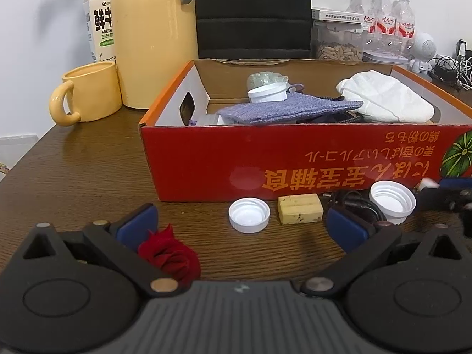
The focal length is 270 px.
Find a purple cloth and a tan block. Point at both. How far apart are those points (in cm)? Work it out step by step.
Purple cloth: pixel (306, 109), depth ≈ 19.1 cm
Tan block: pixel (300, 209), depth ≈ 18.7 cm
Offset in the image plane ≈ 7.3 cm
Depth offset = 19.1 - 18.7 = 0.4 cm
Total distance = sqrt(offset in the image plane^2 + depth offset^2) = sqrt(7.3^2 + 0.4^2) = 7.3 cm
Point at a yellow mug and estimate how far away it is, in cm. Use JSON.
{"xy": [91, 88], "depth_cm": 34.6}
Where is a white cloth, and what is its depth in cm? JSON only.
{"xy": [389, 101], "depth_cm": 23.4}
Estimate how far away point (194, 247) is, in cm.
17.2
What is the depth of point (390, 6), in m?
0.54
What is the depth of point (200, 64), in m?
0.37
